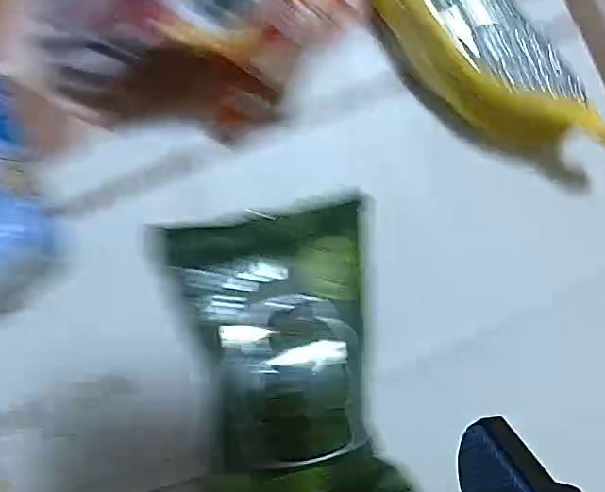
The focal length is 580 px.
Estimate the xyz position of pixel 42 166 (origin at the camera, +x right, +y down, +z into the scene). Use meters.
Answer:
(-0.106, -0.033, 0.221)

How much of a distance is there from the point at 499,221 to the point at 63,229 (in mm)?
179

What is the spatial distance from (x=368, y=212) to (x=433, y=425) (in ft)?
0.301

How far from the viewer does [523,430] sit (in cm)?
23.4

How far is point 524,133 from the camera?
224mm

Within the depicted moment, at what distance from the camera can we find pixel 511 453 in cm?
9.4

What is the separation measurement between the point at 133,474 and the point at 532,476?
181 millimetres

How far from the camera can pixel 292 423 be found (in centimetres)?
20.0

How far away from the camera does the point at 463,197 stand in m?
0.233

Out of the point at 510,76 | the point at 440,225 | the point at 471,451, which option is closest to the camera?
the point at 471,451

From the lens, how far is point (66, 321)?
0.721 feet

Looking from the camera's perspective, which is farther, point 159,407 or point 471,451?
point 159,407

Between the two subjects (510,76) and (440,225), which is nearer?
(510,76)

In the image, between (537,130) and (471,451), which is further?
(537,130)

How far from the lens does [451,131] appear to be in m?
0.233

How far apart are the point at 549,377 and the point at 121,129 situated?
0.210 m

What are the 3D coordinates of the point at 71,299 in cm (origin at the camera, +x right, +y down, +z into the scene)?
(-9.2, 2.2, 22.0)

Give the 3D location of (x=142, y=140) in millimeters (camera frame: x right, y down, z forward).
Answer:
(-63, -43, 224)

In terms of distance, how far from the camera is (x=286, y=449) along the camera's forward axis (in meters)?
0.198

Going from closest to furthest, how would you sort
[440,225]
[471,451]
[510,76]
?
[471,451]
[510,76]
[440,225]

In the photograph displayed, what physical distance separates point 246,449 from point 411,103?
15.0cm

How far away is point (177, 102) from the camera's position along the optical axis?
0.225 m

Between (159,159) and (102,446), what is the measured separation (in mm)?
120
